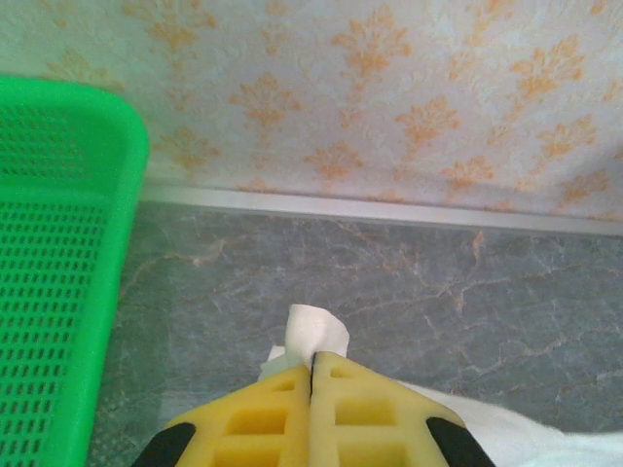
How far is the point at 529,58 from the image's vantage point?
0.29 meters

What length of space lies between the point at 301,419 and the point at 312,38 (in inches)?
10.51

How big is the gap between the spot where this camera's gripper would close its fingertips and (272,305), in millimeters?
238

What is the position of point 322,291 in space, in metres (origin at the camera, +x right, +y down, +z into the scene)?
(0.014, 0.051, 0.343)

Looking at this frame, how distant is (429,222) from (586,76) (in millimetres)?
179

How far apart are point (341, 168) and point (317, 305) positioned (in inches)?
5.51

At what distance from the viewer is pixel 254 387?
3.03 inches

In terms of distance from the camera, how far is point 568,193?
0.43 metres

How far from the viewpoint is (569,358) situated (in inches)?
13.70

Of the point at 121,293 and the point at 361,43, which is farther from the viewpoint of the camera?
the point at 121,293

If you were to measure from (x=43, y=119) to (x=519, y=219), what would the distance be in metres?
0.47

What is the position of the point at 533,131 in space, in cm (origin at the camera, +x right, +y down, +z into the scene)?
(21.1, -9.5, 35.2)

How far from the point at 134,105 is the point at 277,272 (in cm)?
18.5

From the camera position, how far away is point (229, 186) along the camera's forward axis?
0.40 metres

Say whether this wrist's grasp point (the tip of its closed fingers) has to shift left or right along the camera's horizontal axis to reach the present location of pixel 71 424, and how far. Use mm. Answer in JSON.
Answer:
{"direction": "left", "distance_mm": 111}

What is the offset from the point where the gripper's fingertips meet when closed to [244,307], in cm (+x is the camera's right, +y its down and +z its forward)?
(-5.3, 2.7, 22.9)

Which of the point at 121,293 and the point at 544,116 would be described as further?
the point at 544,116

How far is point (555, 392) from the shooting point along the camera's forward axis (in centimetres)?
32.8

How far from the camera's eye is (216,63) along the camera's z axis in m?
0.28

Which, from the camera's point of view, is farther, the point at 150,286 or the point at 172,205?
the point at 172,205

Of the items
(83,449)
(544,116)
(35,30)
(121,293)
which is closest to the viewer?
(83,449)

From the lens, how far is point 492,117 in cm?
33.6

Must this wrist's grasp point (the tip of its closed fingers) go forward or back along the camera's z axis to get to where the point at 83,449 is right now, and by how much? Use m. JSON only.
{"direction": "forward", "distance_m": 0.083}

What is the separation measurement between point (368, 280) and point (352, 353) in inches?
2.78

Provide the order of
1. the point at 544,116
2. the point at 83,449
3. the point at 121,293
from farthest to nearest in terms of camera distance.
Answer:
the point at 544,116
the point at 121,293
the point at 83,449

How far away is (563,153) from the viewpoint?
1.234 feet

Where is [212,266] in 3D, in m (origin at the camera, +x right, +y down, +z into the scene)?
(-0.083, 0.028, 0.338)
